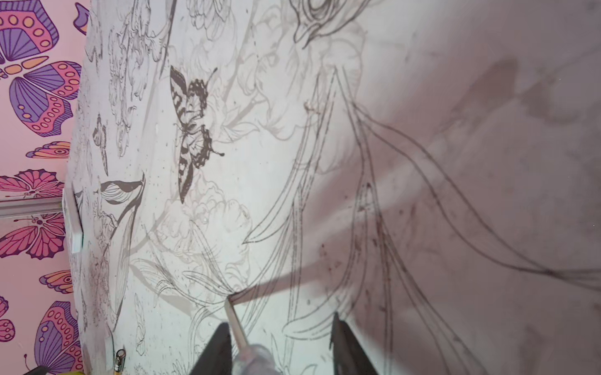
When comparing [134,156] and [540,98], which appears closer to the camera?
[540,98]

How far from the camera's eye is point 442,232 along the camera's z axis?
0.082 m

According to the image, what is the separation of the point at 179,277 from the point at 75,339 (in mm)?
740

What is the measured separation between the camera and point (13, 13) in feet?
1.165

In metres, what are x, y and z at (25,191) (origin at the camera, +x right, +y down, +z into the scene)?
(-0.719, 0.009, 0.684)

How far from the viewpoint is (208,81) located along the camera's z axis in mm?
159

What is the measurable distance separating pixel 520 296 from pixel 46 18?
0.582 meters

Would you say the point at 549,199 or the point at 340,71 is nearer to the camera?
the point at 549,199

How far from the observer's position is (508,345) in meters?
0.074

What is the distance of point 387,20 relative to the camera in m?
0.086

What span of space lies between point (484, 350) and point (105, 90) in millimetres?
407

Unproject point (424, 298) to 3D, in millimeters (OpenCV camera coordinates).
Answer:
(36, 30, 87)

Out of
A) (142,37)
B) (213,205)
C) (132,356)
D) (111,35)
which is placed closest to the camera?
(213,205)

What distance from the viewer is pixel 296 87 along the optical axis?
11.1 cm

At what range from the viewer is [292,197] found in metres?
0.119

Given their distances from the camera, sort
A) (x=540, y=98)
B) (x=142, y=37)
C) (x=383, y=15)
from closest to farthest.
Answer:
(x=540, y=98) → (x=383, y=15) → (x=142, y=37)

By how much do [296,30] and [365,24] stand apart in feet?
0.099

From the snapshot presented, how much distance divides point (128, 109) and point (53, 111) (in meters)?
0.401

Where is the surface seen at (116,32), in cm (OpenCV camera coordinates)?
(-19.4, -15.4, 27.9)

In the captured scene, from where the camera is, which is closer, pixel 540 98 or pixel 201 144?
pixel 540 98

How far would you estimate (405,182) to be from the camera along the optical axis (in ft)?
0.284

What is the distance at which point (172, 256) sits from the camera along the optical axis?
0.708 feet

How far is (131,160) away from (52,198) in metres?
0.718
